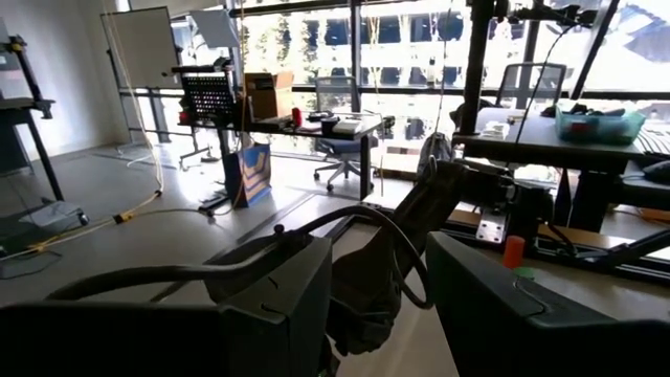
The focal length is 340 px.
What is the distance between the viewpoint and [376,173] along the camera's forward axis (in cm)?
349.5

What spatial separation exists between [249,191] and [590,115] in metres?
2.594

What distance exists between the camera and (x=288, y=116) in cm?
250.8

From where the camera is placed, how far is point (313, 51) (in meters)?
3.615

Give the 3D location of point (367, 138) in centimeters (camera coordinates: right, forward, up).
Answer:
(21.1, 240.5, 37.5)

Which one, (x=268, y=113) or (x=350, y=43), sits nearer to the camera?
(x=268, y=113)

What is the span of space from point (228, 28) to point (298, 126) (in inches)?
71.31

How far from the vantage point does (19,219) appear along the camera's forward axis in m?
2.495

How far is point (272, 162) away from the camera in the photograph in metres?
3.959

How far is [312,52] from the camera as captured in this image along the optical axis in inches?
142.71

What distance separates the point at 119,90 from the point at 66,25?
0.914 meters

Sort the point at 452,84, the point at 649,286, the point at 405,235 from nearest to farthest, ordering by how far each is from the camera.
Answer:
the point at 405,235
the point at 649,286
the point at 452,84

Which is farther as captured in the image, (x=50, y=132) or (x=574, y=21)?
(x=50, y=132)

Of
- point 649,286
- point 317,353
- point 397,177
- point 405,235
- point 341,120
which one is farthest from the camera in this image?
point 397,177

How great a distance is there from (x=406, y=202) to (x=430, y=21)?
3.280 meters

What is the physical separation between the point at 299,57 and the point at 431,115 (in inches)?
61.52

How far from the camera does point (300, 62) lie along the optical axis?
3.711 m

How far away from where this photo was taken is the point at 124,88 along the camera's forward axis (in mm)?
4357

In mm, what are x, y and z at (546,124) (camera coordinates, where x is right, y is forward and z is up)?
(702, 1130, 227)

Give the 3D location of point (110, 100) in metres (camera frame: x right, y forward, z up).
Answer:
(-3.174, 4.674, 1.278)

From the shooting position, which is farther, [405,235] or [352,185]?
[352,185]

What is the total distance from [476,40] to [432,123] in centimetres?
251.9

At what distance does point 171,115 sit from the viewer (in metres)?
4.327
